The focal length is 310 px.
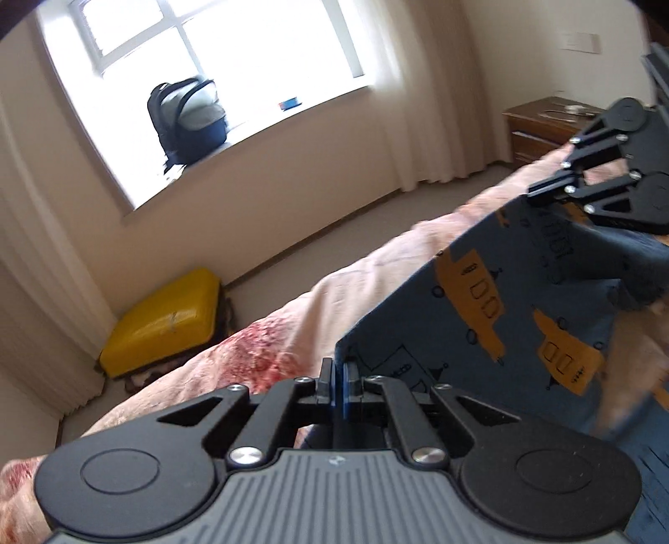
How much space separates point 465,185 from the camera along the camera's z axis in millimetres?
1464

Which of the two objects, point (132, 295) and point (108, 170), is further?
point (132, 295)

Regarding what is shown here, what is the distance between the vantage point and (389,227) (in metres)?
1.409

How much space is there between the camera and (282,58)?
1595 millimetres

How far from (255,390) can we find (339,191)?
4.474 ft

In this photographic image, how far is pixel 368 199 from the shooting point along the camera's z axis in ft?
5.165

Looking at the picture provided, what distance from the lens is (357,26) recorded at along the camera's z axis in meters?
1.044

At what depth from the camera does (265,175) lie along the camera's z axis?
51.25 inches

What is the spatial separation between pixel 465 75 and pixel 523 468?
5.721 feet

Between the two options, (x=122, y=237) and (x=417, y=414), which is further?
(x=122, y=237)

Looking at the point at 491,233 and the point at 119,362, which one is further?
the point at 119,362

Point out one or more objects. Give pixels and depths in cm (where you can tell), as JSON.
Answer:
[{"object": "yellow suitcase", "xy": [163, 317], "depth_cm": 111.4}, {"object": "blue pants", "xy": [494, 317]}, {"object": "dark backpack", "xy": [188, 121], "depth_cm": 111.5}, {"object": "pink bedspread", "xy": [292, 330], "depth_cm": 28.5}]

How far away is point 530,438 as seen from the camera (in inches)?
2.28

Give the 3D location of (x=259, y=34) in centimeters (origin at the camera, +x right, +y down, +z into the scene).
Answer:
(-50.4, -164.5, 145.5)

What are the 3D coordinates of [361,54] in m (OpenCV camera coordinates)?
(0.112, -1.117, 1.170)

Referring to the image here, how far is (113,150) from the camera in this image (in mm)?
1103

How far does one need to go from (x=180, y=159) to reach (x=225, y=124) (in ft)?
0.915

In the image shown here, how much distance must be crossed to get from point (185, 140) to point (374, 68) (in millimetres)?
933
